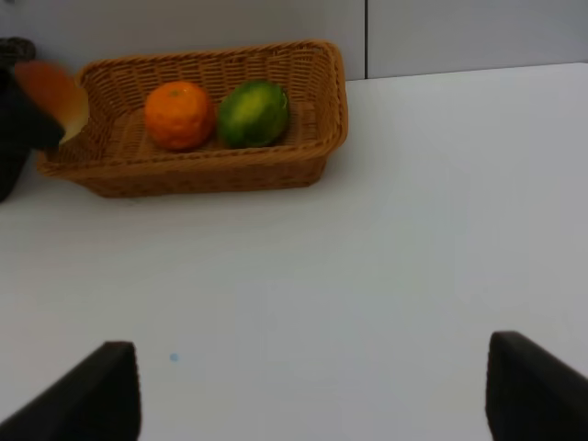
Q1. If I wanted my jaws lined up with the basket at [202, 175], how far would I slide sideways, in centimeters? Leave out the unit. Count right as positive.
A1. -8.7

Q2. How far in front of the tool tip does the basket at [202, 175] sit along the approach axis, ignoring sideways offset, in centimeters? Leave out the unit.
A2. 39.5

